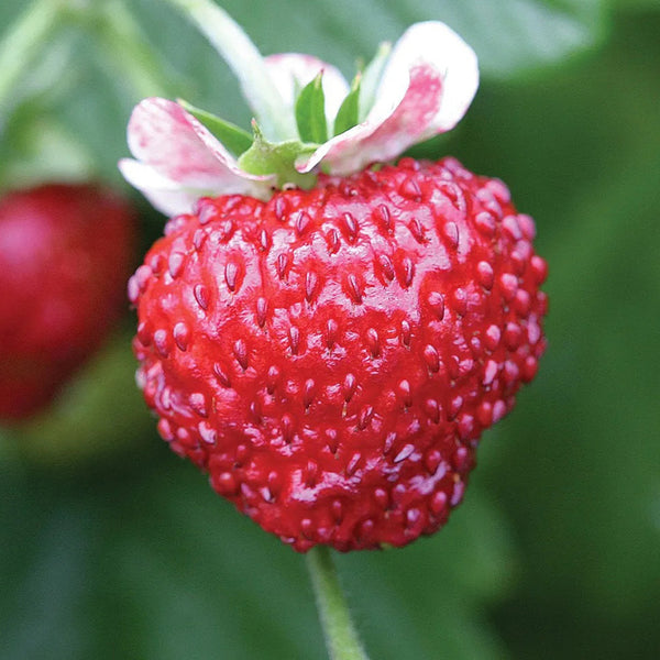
Does point [428, 62] fall at a range of less than 8.7 centimetres from the camera? Answer: Yep
Is the white flower seen at [376, 136] less than 3.1 centimetres away from where the picture was taken? Answer: Nope
What's the depth to the strawberry seen at [331, 297]? Answer: ~6.7 centimetres
